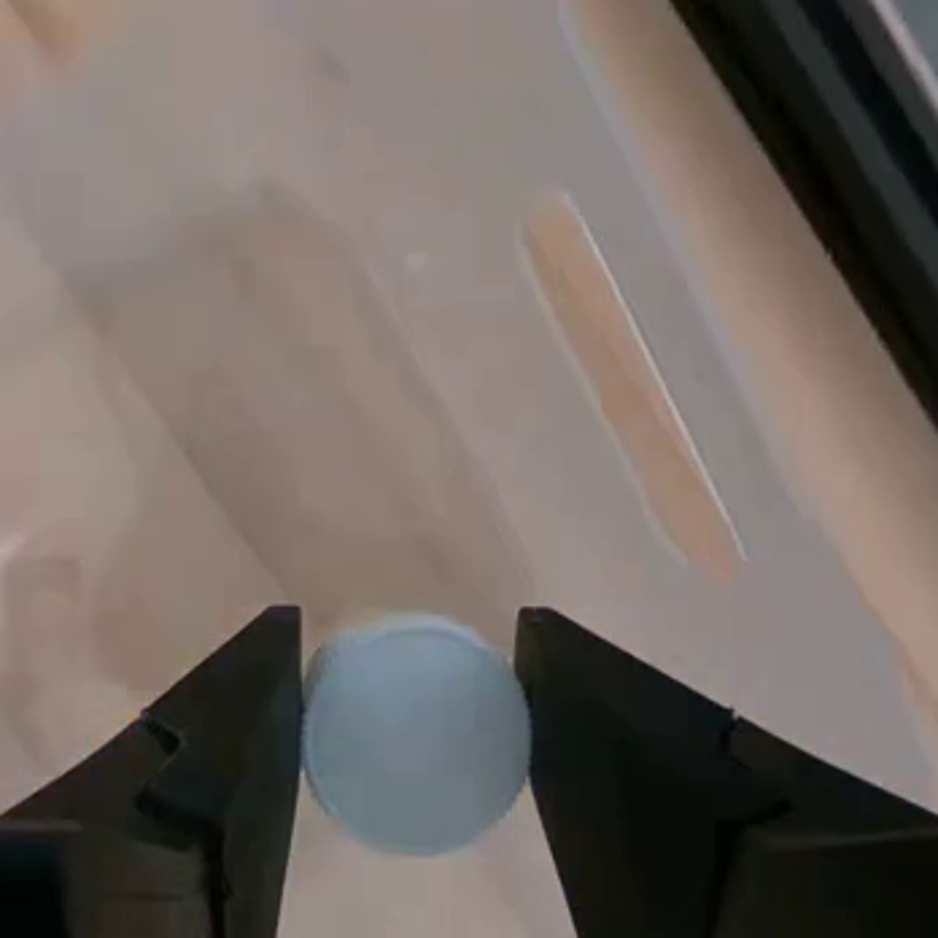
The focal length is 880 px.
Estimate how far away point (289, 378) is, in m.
0.168
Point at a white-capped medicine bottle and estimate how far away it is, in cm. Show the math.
Position in the image: (413, 734)
Edge pixels: (415, 613), (415, 853)
Size in pixels = 853 − 613 = 240 px
Actual size ≈ 2.6 cm
Distance from the camera = focal length × actual size ÷ size in pixels = 880 × 2.6 ÷ 240 = 9.5 cm
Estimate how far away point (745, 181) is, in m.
0.178
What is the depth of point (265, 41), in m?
0.165
